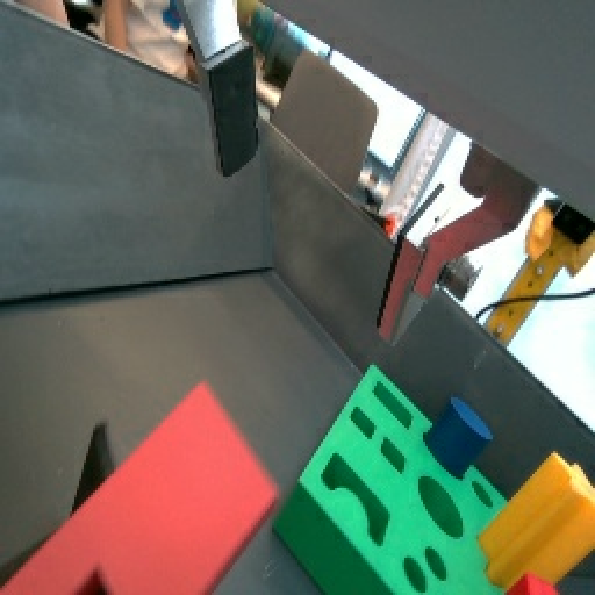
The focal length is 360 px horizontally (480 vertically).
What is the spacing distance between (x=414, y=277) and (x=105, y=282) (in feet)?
1.173

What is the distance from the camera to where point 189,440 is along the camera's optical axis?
188 mm

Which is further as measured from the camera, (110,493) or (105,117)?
(105,117)

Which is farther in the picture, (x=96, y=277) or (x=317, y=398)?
(x=317, y=398)

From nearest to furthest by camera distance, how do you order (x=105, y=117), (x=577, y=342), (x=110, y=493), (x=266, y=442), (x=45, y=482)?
(x=110, y=493) → (x=45, y=482) → (x=266, y=442) → (x=105, y=117) → (x=577, y=342)

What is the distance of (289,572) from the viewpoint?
29.0cm

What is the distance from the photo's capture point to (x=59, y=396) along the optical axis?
0.285m

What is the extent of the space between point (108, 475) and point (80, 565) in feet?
0.138

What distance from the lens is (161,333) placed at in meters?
0.391

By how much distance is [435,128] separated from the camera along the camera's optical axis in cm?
165.2

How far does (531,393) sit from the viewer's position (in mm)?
469

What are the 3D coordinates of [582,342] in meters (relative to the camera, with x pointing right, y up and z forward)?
(0.998, -0.116, 1.229)

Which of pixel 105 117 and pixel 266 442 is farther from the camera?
pixel 105 117

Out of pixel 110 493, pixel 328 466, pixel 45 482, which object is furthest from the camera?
pixel 328 466

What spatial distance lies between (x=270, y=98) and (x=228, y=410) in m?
2.074

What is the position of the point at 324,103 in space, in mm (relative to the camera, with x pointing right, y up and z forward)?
(148, 643, 1594)

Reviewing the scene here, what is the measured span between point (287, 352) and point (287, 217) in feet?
0.694

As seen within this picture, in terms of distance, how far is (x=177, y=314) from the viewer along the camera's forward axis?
1.398 ft

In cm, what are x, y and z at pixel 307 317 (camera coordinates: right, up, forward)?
(2.8, -2.4, 59.5)

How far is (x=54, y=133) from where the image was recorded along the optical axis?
355 millimetres

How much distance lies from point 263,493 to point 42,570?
100 mm

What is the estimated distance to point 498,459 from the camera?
480 millimetres

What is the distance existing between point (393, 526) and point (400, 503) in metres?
0.028
